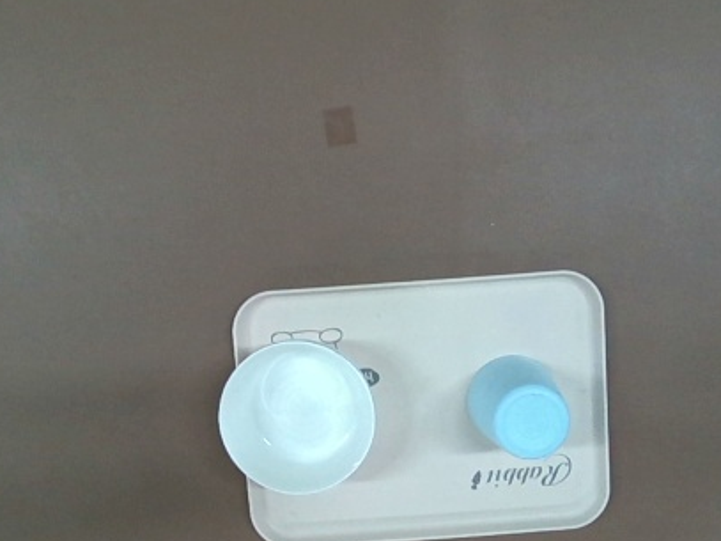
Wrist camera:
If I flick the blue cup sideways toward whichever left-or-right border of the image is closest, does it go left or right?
right
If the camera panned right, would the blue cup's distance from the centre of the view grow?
no
